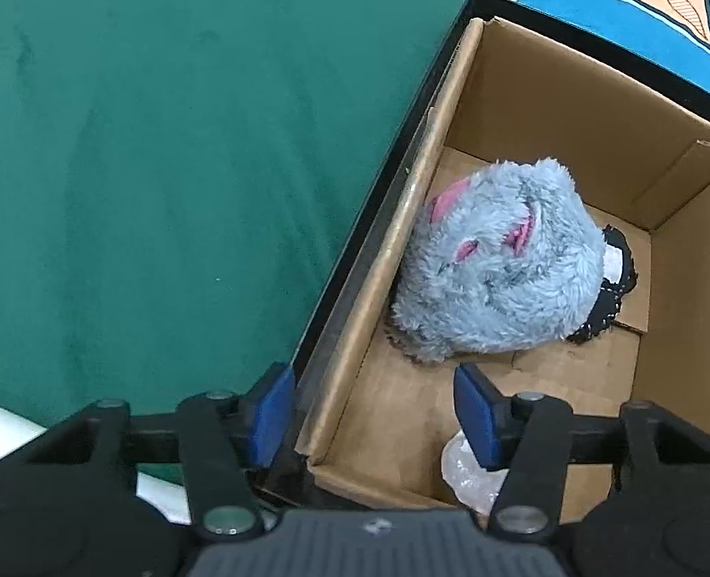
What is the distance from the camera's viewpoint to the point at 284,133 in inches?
11.17

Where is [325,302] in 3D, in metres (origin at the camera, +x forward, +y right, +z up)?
(0.219, -0.013, -0.006)

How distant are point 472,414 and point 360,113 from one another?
0.736 feet

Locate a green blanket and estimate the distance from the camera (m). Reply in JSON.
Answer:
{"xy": [111, 129], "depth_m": 0.280}

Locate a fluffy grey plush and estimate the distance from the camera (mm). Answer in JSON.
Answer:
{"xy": [495, 263], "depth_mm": 181}

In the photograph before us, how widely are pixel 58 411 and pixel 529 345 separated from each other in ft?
0.736

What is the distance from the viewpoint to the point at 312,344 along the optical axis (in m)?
0.220

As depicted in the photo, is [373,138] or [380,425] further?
[373,138]

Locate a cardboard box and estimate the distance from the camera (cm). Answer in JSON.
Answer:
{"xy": [697, 276], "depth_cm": 20.4}

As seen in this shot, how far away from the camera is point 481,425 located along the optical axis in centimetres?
10.6

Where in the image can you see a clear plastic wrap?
[468,478]

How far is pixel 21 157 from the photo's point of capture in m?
0.270

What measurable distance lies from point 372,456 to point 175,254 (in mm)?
143

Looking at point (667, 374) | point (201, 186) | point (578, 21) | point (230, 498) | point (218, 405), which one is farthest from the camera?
point (578, 21)

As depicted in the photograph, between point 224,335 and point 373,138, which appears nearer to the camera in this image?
point 224,335

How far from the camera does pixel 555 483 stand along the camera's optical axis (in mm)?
68

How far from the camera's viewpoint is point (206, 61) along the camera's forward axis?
0.302 metres

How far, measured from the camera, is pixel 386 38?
31.6 centimetres

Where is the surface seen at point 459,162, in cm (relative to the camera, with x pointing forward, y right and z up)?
(26.3, 5.7, 6.8)

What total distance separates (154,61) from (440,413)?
0.287m

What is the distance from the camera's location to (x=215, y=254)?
255 millimetres
